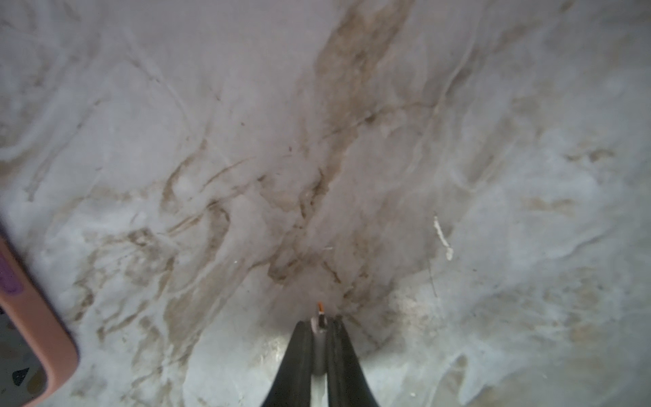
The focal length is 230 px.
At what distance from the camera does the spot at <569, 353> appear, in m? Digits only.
0.090
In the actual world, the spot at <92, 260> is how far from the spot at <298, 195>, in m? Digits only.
0.096
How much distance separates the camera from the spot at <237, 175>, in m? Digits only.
0.091
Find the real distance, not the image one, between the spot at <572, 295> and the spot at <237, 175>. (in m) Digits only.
0.137
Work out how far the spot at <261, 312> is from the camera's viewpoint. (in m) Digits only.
0.097
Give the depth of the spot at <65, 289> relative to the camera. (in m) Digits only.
0.103
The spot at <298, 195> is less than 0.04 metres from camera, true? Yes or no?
no
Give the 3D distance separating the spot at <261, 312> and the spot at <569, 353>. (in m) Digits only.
0.125
